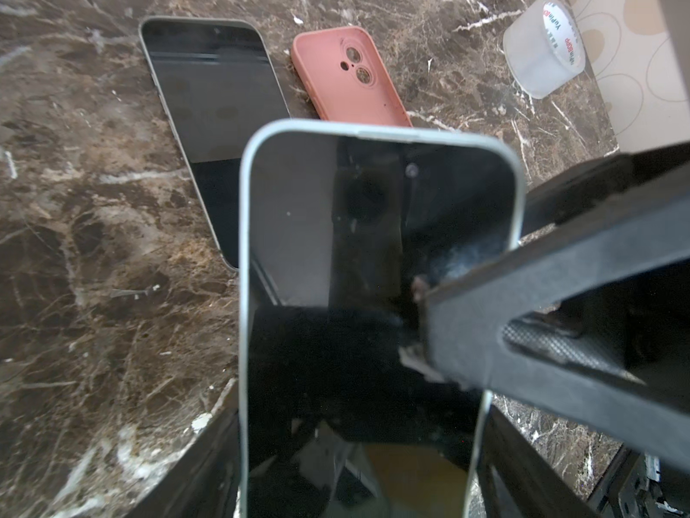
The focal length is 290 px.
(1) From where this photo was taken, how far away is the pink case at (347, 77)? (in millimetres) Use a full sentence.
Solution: The estimated depth of the pink case at (347, 77) from the camera is 234 mm.
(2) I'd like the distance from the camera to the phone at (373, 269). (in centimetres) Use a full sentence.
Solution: From where the picture was taken, the phone at (373, 269) is about 8 cm away.
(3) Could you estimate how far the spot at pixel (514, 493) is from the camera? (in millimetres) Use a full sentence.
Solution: The distance between the lens and the spot at pixel (514, 493) is 70 mm.
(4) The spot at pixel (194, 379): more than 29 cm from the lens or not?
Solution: no
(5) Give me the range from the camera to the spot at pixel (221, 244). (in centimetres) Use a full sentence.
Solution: The z-distance from the camera to the spot at pixel (221, 244) is 17 cm.
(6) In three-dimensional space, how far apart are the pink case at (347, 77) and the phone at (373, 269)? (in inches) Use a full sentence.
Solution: The actual distance between the pink case at (347, 77) and the phone at (373, 269) is close to 8 in.
